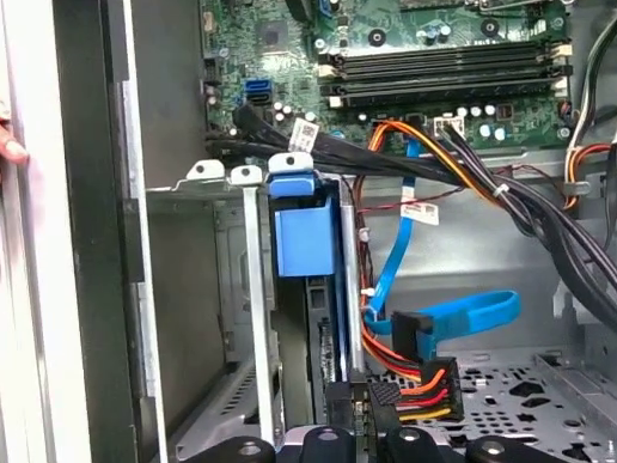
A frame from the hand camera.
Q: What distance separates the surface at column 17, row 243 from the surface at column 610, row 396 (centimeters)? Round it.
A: 42 centimetres
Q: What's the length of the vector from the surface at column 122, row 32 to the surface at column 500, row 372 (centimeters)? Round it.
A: 30 centimetres
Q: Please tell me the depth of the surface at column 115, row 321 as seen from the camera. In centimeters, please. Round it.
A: 18 centimetres
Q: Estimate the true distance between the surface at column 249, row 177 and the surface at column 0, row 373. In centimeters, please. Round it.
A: 32 centimetres
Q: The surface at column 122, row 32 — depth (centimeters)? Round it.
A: 18 centimetres
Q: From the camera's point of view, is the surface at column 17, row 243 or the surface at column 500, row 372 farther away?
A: the surface at column 17, row 243
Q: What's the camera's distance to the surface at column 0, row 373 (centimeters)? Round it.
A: 38 centimetres
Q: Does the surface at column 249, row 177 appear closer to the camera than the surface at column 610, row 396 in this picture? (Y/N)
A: Y
